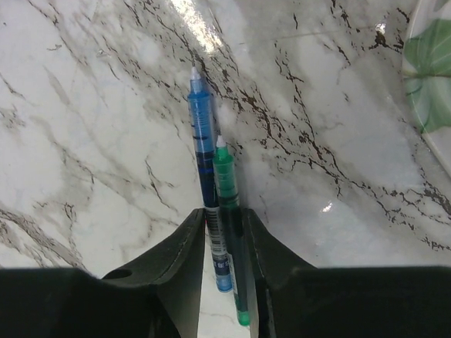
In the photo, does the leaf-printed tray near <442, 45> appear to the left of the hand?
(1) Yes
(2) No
(2)
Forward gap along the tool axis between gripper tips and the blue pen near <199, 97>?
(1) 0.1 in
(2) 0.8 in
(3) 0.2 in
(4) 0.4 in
(2)
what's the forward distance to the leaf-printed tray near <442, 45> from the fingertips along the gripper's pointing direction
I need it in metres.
0.011 m
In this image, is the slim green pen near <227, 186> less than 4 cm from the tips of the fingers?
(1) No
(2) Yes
(2)
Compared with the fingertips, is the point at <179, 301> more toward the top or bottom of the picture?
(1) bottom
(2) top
(1)
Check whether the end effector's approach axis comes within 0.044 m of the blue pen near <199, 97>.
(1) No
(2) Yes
(1)
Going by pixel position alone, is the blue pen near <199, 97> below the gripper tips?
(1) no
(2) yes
(1)
